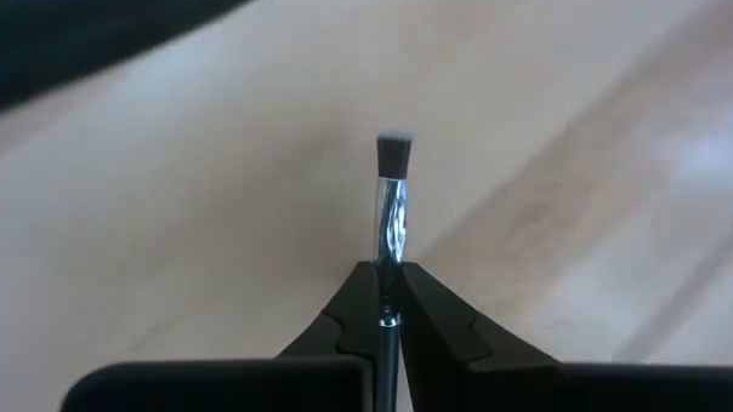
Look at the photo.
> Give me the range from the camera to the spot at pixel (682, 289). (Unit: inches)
6.5 in.
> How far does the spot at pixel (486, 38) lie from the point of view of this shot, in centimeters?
12.4 cm.
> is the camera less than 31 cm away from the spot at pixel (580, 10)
Yes.
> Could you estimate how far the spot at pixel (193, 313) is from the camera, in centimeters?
10.8 cm.
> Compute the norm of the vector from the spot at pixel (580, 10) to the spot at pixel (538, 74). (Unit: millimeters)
27 mm.
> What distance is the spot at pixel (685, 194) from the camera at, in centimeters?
15.9 cm.
